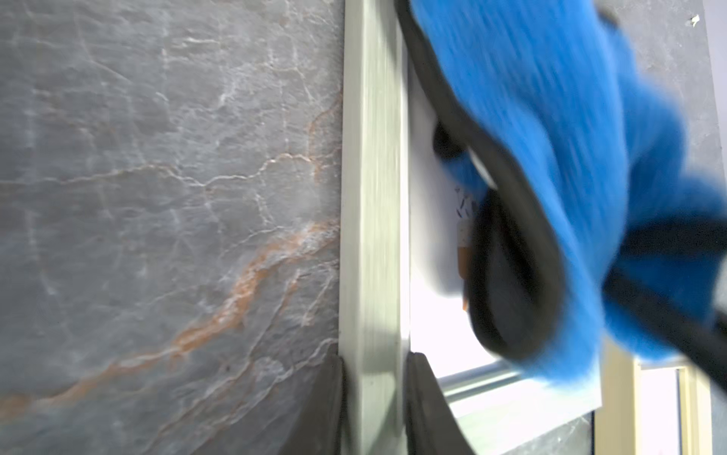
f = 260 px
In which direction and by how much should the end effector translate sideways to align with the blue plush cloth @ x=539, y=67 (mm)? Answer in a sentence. Centering the tool tip on the blue plush cloth @ x=539, y=67 calls for a sideways translation of 52 millimetres right.
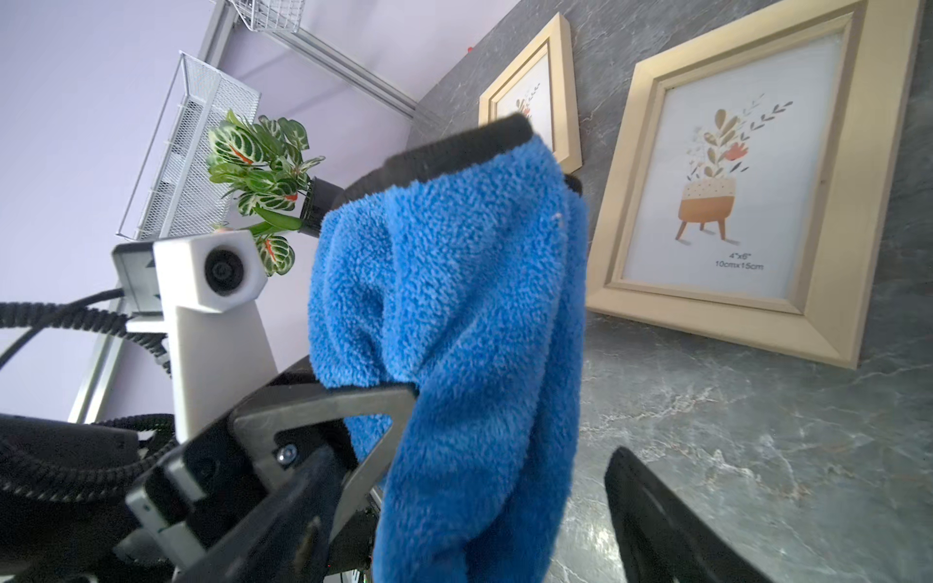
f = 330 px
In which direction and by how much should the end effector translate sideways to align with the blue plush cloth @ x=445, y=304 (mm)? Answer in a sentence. Centering the tool tip on the blue plush cloth @ x=445, y=304 calls for a sideways translation of 11 millimetres left.
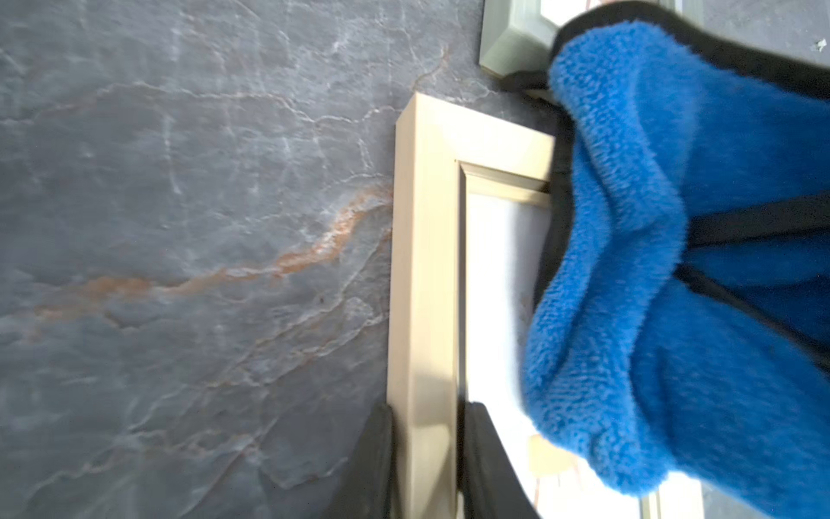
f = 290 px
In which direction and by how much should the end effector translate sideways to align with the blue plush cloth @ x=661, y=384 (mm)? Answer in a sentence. Centering the tool tip on the blue plush cloth @ x=661, y=384 calls for a sideways translation of 78 millimetres right.
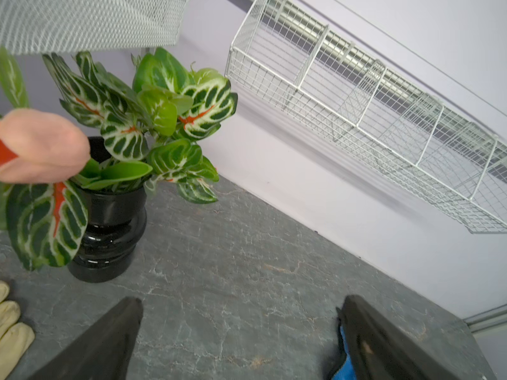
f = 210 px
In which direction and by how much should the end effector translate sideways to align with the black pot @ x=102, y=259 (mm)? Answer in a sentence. Centering the tool tip on the black pot @ x=102, y=259 calls for a sideways translation of 171 millimetres left.
